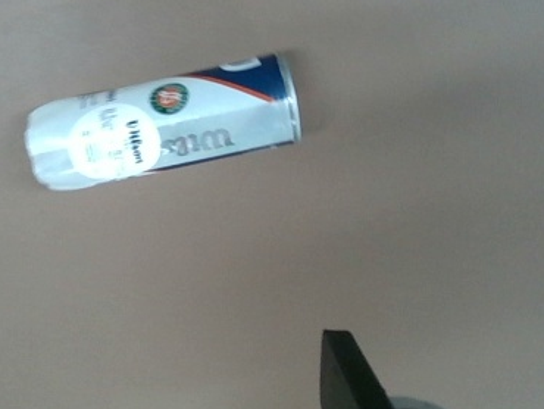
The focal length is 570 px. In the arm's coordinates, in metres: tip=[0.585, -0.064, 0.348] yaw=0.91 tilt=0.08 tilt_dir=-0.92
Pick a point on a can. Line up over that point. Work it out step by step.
Can: at (88, 140)
Spot straight below the gripper: (184, 166)
Offset right in the image ≈ -0.073 m
Offset up in the image ≈ 0.022 m
Image right, in the arm's axes = (cos(yaw), sin(yaw)) = (cos(0.91), sin(0.91)) = (0.614, 0.790)
Image up, in the arm's axes = (-sin(yaw), cos(yaw)) = (-0.790, 0.614)
Move = offset right × image right + offset up × image up = -0.073 × (0.614, 0.790) + 0.022 × (-0.790, 0.614) = (-0.062, -0.044) m
Goal = tip + move = (0.585, -0.064) + (-0.062, -0.044) = (0.523, -0.108) m
Length of the move = √((-0.062)² + (-0.044)²) = 0.076 m
Lined up before moving (within 0.02 m)? 0.076 ≥ 0.02, so no
